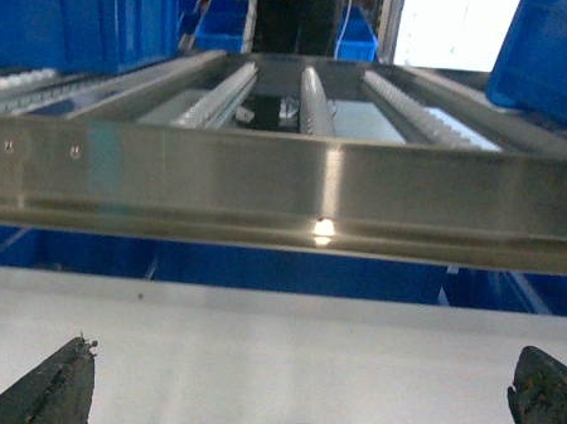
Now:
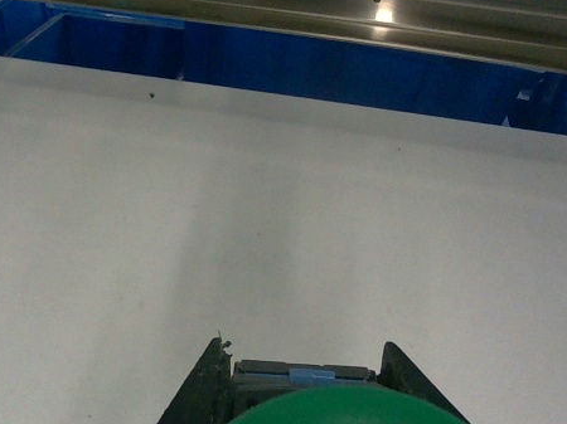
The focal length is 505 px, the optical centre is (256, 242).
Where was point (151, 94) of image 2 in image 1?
[140, 296]
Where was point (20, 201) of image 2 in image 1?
hidden
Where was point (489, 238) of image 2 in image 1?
[436, 403]
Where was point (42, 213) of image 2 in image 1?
hidden
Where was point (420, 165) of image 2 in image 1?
[371, 344]
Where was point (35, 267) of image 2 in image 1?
out of view
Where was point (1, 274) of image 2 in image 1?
out of view
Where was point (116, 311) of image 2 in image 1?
out of view
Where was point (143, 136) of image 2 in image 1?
[134, 332]
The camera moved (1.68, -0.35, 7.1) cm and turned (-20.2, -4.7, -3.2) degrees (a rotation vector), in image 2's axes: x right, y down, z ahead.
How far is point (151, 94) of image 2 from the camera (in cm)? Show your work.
In image 1: (140, 296)
Lens distortion: small
With the camera's turn undone = (140, 296) rotated by (20.2, 4.7, 3.2) degrees = (183, 110)
Parallax in x = 183 - 151 = 32 px
Pixels from centre = 183 - 256 = -73 px
Depth = (focal length * move right - pixels from centre * move ahead) / parallax = (505 * 1.68 - (-73) * 7.1) / 32 = (848.4 - (-518.3)) / 32 = 1366.7 / 32 = 42.7 cm
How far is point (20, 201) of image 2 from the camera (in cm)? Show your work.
In image 1: hidden, so can't triangulate
Depth ~ 35.1 cm
